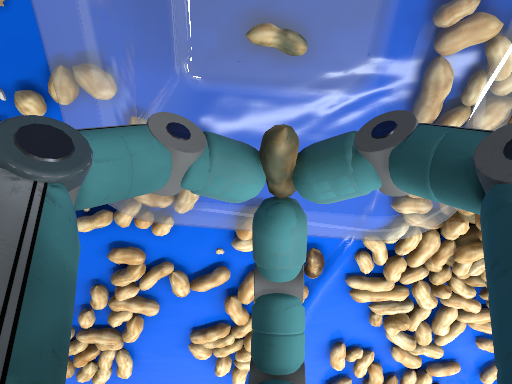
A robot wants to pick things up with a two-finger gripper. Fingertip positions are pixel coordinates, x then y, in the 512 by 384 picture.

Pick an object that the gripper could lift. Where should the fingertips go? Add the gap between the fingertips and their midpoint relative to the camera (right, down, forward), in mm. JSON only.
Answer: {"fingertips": [[268, 60], [287, 4]], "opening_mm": 35, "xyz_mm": [13, -97, 245]}

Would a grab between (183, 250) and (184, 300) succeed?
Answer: Yes

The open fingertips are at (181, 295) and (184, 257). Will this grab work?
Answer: Yes

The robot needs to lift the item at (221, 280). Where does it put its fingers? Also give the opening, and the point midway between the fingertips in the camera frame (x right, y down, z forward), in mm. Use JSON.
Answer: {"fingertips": [[182, 301], [185, 249]], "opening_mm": 82, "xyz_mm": [-72, 85, 397]}

